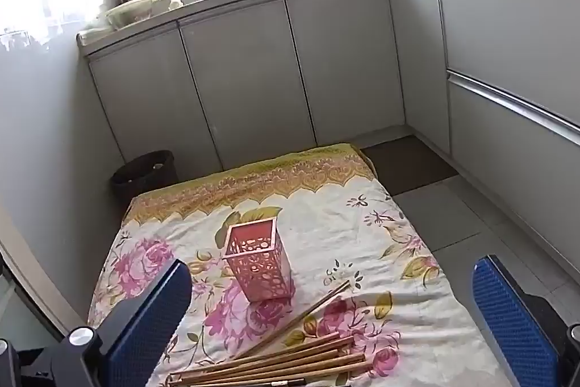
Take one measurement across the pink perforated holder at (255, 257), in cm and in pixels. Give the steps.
Real size ≈ 12.2 cm
Edges: (248, 222), (264, 299)
Size in the image = √((264 - 248)² + (299 - 222)²) = 79 px
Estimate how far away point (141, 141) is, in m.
1.277
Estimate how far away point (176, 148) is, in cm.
133.0
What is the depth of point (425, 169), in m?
1.340
